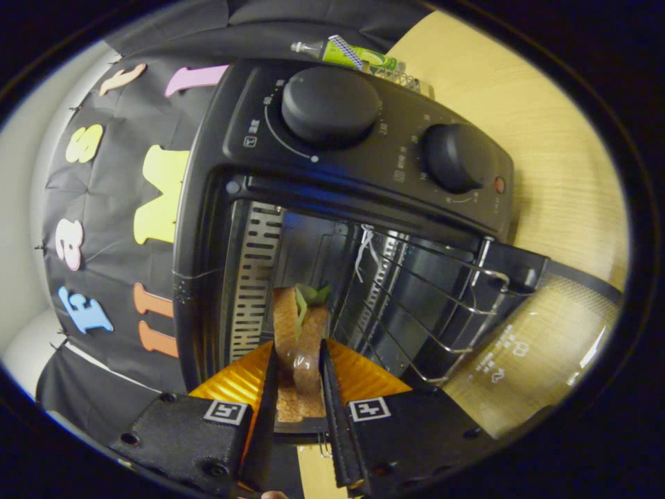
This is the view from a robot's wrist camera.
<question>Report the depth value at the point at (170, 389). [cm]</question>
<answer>Along the camera's viewing axis, the point at (170, 389) is 59.1 cm out.</answer>
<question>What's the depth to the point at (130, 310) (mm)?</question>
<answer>Along the camera's viewing axis, the point at (130, 310) is 547 mm out.</answer>
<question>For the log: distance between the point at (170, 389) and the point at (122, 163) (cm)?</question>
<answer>A straight line from the point at (170, 389) to the point at (122, 163) would be 105.3 cm long.</answer>
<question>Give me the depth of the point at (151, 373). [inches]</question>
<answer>The distance from the camera to the point at (151, 373) is 22.6 in.</answer>
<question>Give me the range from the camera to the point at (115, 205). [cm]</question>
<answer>The z-distance from the camera to the point at (115, 205) is 49.2 cm.</answer>
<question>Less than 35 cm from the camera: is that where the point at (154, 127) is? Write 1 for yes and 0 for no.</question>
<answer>0</answer>
